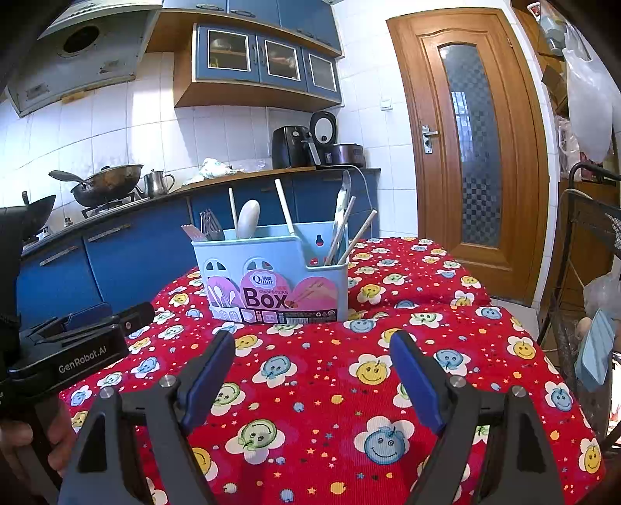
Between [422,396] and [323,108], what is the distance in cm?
191.8

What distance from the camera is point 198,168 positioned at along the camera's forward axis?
1.119 metres

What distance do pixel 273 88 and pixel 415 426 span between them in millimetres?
1443

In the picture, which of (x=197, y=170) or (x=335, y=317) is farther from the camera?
(x=197, y=170)

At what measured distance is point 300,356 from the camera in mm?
216

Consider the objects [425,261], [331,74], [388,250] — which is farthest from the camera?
[331,74]

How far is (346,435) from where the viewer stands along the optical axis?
13.1 centimetres

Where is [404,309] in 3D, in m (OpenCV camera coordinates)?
(0.121, 0.051, 0.290)

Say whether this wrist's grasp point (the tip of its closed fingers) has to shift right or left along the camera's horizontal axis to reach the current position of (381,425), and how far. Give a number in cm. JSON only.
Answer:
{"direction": "right", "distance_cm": 4.7}

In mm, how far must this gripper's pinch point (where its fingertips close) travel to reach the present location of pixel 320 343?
109

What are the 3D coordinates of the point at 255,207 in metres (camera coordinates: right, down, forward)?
(-0.071, -0.078, 0.287)

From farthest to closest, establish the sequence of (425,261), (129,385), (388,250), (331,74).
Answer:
(331,74) → (388,250) → (425,261) → (129,385)

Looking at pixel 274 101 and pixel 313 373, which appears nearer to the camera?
pixel 313 373

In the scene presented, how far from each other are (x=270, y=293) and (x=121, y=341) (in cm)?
17.8

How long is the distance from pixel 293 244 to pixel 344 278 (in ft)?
0.224

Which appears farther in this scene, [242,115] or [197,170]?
[242,115]

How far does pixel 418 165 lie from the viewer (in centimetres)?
125.6

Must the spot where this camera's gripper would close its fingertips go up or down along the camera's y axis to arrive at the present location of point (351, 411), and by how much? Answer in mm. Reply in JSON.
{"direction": "down", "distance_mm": 67}

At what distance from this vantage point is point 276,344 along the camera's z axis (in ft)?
0.774

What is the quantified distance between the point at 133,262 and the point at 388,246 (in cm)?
71.8

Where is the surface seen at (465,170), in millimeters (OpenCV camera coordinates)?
(888, -573, 1078)

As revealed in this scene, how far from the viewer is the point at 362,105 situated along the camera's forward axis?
52.78 inches

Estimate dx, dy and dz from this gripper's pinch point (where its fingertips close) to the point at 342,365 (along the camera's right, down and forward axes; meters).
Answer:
(0.027, 0.049, 0.070)

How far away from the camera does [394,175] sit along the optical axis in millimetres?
1416

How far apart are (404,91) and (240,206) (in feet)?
4.110

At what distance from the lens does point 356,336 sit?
0.238 metres

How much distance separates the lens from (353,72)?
1.253m
